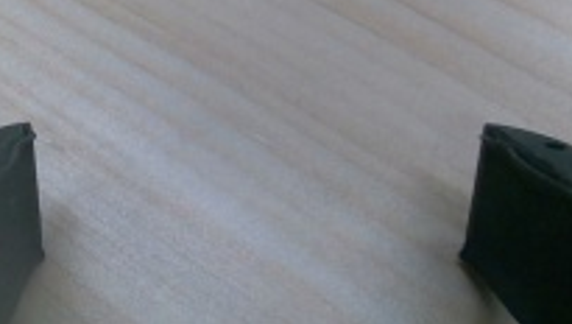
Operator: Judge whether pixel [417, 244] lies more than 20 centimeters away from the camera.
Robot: No.
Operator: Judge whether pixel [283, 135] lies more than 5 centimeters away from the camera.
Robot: Yes.
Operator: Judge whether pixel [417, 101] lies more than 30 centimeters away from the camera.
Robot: No.
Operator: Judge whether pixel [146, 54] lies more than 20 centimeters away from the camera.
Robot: No.
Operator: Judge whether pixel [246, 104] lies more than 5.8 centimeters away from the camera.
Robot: Yes.
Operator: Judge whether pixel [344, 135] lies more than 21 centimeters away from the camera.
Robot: No.
